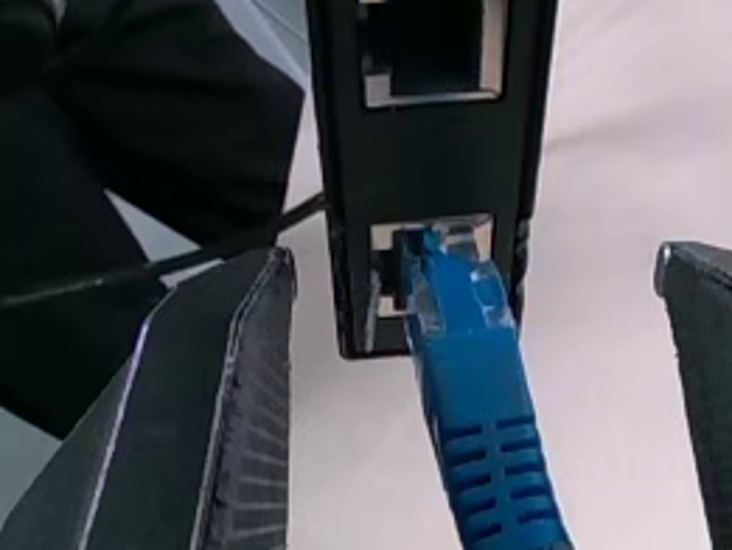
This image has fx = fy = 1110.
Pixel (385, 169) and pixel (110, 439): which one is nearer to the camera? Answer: pixel (110, 439)
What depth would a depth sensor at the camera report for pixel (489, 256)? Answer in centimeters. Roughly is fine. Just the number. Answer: 12
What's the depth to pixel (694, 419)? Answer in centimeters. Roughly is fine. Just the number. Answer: 10
